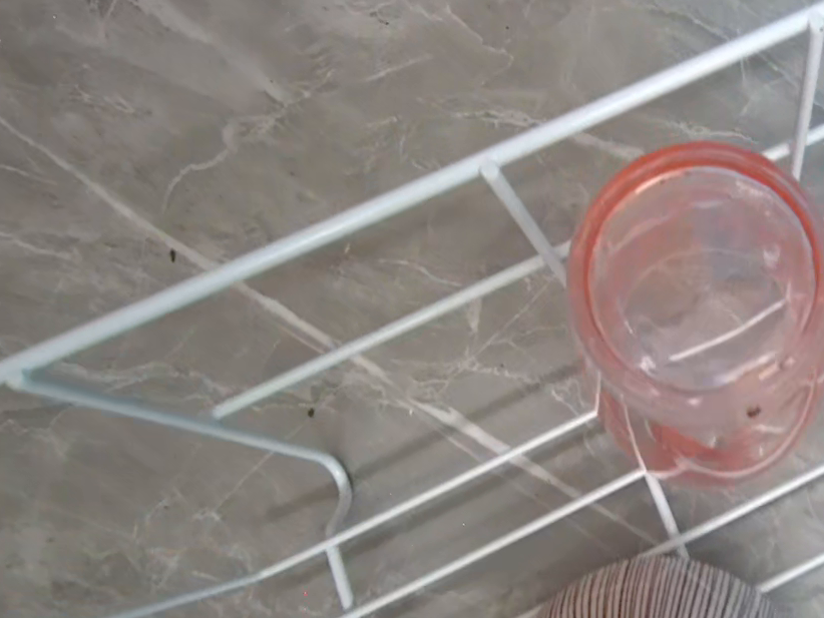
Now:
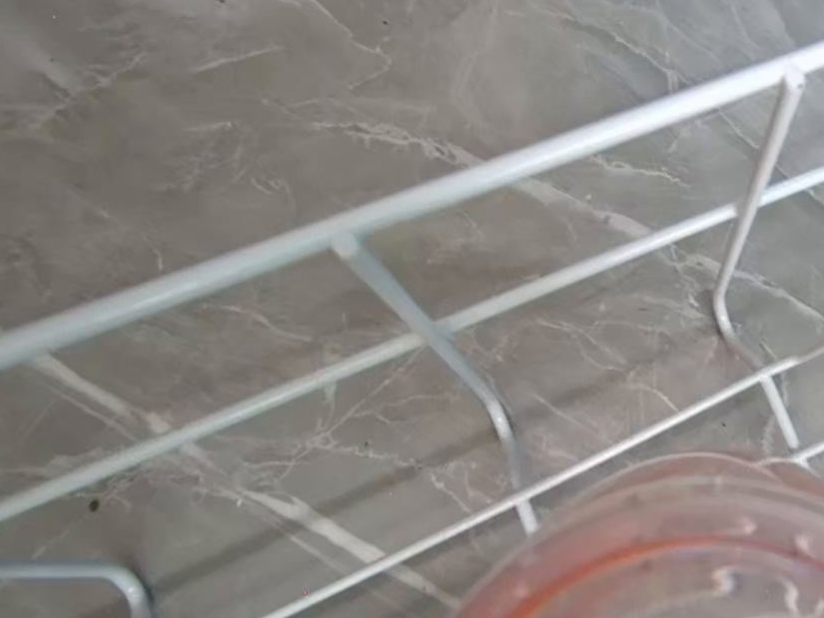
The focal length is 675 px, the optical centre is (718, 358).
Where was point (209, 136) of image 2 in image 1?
[380, 130]
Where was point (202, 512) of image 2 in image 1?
[385, 419]
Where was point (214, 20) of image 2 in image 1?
[381, 39]
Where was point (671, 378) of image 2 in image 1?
[746, 308]
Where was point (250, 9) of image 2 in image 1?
[406, 27]
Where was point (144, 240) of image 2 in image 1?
[338, 213]
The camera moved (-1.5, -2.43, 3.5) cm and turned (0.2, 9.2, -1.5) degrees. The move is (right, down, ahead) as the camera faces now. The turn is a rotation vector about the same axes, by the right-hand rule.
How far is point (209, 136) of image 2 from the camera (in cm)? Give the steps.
In image 1: (380, 130)
Lens distortion: small, but non-square pixels can throw off triangulation
Depth by eye ≈ 21.8 cm
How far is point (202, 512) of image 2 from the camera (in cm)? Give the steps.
In image 1: (385, 419)
Lens distortion: small, but non-square pixels can throw off triangulation
Depth by eye ≈ 20.1 cm
